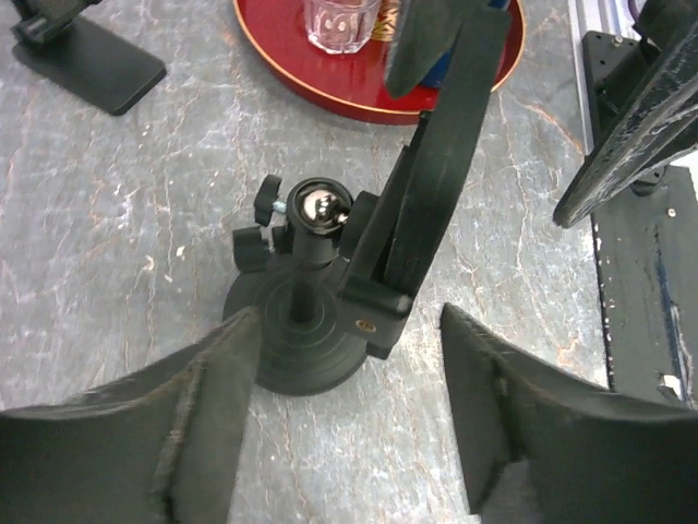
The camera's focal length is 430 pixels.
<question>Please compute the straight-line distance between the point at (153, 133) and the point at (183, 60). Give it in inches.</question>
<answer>3.4</answer>
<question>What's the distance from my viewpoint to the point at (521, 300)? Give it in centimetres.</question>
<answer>35.5</answer>
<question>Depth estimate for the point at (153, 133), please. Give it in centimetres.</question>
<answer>36.6</answer>
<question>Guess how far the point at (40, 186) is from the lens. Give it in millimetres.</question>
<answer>335</answer>
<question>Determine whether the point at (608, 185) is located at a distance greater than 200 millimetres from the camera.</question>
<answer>no</answer>
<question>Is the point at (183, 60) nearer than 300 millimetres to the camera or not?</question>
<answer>no</answer>
